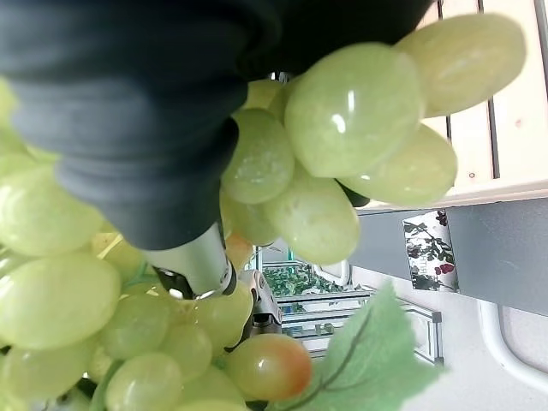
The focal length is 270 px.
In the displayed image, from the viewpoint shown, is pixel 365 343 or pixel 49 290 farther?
pixel 365 343

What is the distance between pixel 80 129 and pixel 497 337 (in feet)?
3.95

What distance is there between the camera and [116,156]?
2.00 inches

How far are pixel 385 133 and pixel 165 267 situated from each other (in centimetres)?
6.7

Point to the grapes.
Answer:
(351, 111)

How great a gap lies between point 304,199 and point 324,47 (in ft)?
0.14

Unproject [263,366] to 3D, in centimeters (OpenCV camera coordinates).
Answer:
(0.1, 6.7, 12.2)

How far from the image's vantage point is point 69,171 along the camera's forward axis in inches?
2.16

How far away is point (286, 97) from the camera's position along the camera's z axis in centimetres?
8.2

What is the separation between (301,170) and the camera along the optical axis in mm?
84

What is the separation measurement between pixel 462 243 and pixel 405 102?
1.471ft

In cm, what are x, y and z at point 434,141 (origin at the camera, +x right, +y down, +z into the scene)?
(5.0, -2.2, 7.8)

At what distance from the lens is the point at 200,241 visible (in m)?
0.07

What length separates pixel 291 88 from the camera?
0.08 metres

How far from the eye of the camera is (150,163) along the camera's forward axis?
2.06 inches

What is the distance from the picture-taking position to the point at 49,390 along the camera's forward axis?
8.9 centimetres

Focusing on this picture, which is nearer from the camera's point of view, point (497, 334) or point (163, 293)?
point (163, 293)

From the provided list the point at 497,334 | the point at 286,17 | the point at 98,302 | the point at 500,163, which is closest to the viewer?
the point at 286,17
